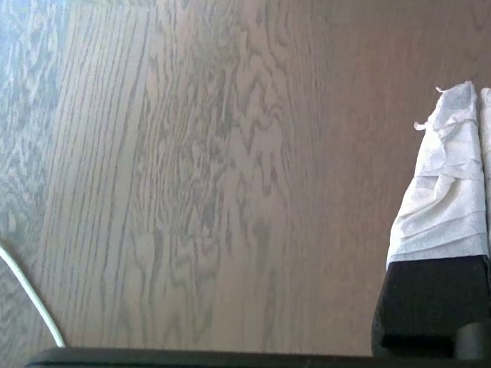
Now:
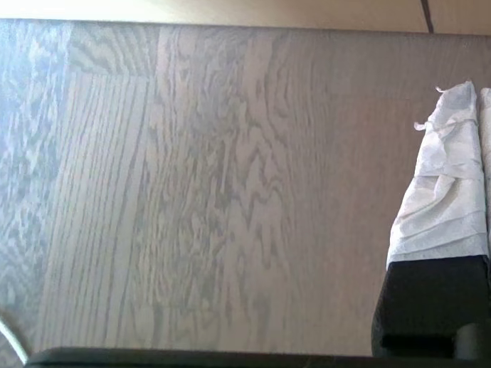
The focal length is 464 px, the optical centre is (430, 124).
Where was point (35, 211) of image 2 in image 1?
[35, 140]
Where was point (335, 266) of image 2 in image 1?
[335, 192]
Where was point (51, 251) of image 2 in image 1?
[52, 179]
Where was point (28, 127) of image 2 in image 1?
[28, 57]
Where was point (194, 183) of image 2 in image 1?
[195, 111]
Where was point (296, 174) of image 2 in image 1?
[296, 102]
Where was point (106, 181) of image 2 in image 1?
[106, 110]
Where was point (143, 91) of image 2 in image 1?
[144, 21]
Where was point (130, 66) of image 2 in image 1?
out of view
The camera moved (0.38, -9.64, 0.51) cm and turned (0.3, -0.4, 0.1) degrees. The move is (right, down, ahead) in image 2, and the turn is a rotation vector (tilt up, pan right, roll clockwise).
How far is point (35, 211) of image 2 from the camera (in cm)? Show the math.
Same point in image 1: (35, 140)
Lens distortion: too large to triangulate
Depth ~ 64.8 cm
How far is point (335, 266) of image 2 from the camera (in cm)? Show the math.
Same point in image 1: (335, 192)
Lens distortion: small
Corrected for the turn = (335, 192) rotated by (-0.3, 0.4, -0.1) degrees = (338, 195)
Shift in y = 195 - 266 = -71 px
Pixels from centre = 195 - 124 = 71 px
Depth = (focal length * move down - pixels from centre * move ahead) / shift = (464 * (-9.64) - 71 * 0.51) / (-71) = (-4472.96 - 36.21) / (-71) = -4509.17 / (-71) = 63.5 cm
